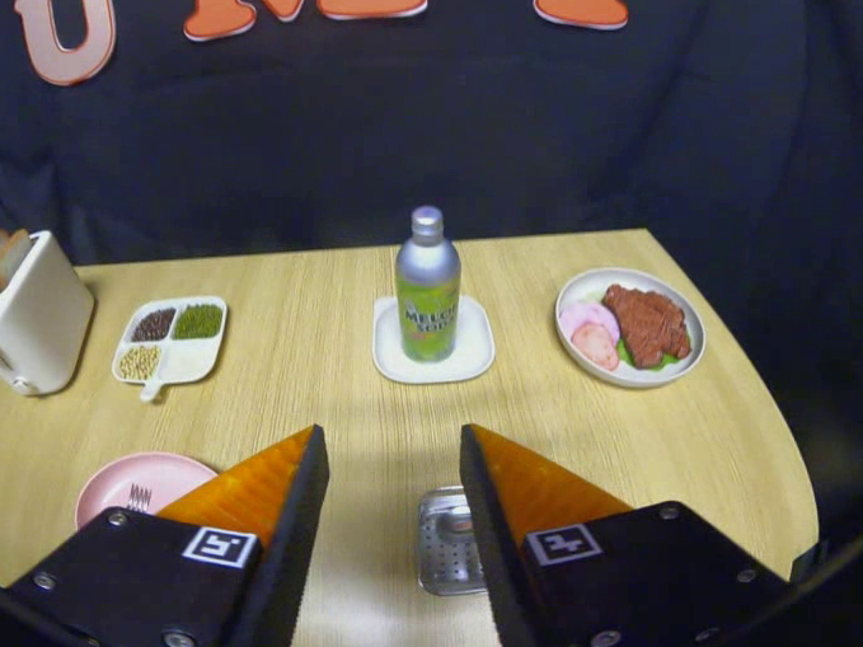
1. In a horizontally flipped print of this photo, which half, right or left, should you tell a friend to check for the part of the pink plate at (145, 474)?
right
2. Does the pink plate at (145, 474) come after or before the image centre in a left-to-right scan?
before
